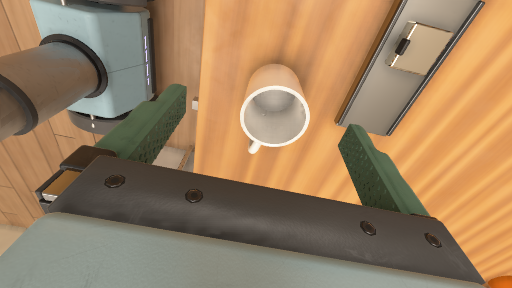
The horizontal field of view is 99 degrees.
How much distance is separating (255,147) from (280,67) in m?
0.104

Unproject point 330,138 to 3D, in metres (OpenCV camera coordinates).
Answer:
(0.120, -0.009, 0.353)

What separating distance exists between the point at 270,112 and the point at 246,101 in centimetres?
9.6

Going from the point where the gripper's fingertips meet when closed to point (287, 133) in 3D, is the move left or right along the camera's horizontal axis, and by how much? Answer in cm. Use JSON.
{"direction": "right", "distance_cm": 3.1}

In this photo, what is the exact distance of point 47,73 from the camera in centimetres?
53.6

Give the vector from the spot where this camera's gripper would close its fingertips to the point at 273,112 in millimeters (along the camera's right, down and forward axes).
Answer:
(18, -28, 170)

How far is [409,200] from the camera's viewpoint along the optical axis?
3.82 inches

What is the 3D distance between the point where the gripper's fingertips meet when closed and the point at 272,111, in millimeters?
175

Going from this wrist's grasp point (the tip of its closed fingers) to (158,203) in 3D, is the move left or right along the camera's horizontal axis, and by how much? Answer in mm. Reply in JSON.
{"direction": "left", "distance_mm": 32}

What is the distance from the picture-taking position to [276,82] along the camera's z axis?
0.227 metres

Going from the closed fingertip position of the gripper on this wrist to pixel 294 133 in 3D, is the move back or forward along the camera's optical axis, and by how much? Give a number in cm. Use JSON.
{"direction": "forward", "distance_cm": 10.8}

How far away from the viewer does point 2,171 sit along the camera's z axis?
1.547 meters

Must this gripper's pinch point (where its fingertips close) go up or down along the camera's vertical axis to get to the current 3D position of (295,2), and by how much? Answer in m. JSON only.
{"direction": "up", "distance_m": 0.142}

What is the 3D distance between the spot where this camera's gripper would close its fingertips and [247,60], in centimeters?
16.6

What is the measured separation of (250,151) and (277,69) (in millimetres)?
107

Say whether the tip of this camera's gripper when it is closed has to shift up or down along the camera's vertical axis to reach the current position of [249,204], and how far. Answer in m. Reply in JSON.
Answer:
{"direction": "down", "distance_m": 0.035}

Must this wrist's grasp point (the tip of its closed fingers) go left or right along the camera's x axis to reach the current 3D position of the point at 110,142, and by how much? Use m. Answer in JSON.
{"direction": "left", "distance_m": 0.064}

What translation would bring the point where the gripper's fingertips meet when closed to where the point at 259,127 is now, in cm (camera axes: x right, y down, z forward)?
(-0.3, -0.3, 12.9)

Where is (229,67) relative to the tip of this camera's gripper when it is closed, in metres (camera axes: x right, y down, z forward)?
(-0.043, -0.085, 0.144)

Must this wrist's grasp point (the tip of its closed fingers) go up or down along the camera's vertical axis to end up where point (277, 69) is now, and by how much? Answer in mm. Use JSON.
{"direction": "up", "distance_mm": 71}
